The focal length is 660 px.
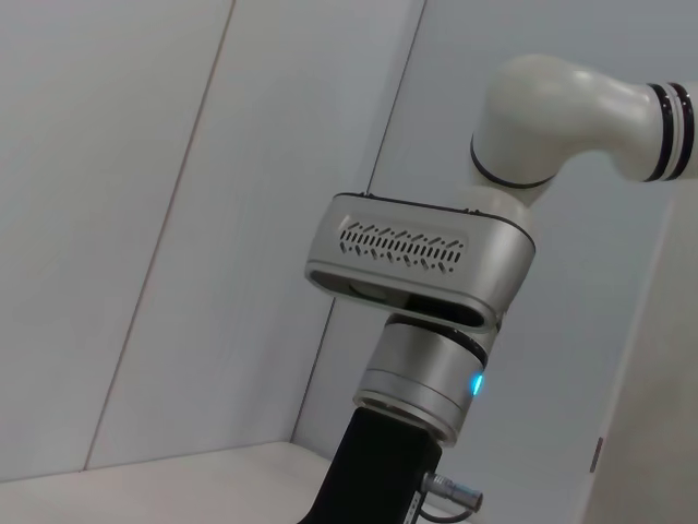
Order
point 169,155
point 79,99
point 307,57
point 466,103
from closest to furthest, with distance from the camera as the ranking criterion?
point 79,99, point 169,155, point 307,57, point 466,103

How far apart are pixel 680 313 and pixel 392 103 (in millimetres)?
1085

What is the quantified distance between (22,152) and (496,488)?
66.8cm

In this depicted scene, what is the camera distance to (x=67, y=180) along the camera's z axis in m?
0.521

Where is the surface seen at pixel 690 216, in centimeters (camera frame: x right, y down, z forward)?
(85.9, -11.9, 165.3)

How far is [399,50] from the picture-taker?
3.113 ft

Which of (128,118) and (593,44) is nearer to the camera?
(128,118)

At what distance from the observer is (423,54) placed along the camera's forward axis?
96.1cm

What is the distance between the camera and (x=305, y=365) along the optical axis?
0.944 metres

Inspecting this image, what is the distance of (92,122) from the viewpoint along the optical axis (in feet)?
1.734

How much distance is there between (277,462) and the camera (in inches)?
32.74

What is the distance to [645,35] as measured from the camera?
0.842m

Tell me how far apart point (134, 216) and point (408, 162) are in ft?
1.528

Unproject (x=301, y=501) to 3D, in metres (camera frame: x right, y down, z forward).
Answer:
(-0.043, 0.254, 0.716)

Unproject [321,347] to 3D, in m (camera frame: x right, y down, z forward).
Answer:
(-0.030, 0.120, 0.961)

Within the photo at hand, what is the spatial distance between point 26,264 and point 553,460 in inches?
25.32

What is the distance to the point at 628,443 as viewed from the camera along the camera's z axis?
5.409 ft

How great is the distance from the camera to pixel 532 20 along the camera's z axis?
0.903 metres

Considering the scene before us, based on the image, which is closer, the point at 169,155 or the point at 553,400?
the point at 169,155

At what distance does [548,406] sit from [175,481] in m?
0.461

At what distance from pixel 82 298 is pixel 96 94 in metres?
0.168

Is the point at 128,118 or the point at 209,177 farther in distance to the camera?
the point at 209,177

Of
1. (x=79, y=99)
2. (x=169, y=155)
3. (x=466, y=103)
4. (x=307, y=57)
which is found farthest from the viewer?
(x=466, y=103)
